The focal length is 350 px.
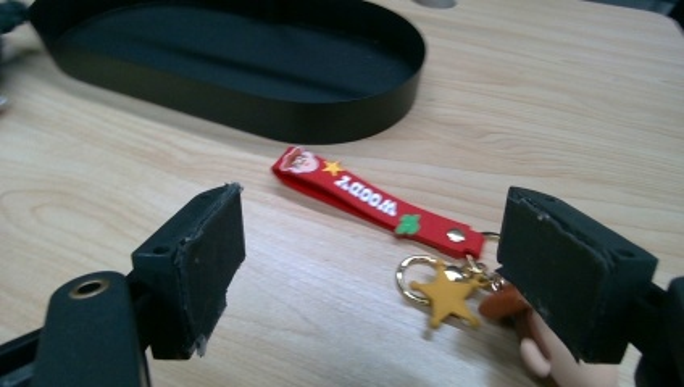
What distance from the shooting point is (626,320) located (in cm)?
6.5

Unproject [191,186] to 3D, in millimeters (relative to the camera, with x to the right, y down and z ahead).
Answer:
(-79, -4, 183)

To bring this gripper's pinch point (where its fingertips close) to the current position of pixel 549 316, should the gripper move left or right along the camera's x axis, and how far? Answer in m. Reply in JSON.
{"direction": "right", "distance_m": 0.038}

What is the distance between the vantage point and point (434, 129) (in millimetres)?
225

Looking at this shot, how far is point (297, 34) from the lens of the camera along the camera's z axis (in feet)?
0.984

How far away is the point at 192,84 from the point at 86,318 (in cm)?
17.8

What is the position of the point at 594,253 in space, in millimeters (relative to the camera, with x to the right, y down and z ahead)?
(48, 11, 66)

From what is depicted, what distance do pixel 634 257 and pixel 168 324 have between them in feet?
0.286

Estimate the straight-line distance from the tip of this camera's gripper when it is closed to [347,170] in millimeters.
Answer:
86

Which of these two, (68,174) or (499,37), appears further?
(499,37)

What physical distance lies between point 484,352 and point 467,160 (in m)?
0.110

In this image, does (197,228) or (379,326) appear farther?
(379,326)

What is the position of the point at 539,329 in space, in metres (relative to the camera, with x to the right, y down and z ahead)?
(0.063, 0.043, 0.110)

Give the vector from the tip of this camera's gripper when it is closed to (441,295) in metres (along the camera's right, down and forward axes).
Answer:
(0.032, 0.035, 0.030)

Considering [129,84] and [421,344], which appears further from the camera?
[129,84]

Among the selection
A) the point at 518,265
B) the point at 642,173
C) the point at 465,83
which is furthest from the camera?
the point at 465,83

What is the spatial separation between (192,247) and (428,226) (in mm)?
119

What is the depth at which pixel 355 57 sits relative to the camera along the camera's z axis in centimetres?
28.0

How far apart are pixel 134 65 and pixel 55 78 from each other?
0.279ft

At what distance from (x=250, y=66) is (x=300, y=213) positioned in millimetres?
144

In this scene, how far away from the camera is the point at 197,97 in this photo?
8.22 inches

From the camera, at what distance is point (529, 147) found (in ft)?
0.715

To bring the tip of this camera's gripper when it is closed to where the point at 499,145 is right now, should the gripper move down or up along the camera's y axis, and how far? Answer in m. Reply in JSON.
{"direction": "up", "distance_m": 0.036}

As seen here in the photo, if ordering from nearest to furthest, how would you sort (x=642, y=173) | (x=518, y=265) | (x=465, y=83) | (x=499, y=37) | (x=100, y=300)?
1. (x=100, y=300)
2. (x=518, y=265)
3. (x=642, y=173)
4. (x=465, y=83)
5. (x=499, y=37)

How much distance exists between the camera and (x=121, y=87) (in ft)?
0.754

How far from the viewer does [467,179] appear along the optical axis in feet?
0.642

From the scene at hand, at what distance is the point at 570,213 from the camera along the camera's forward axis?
79mm
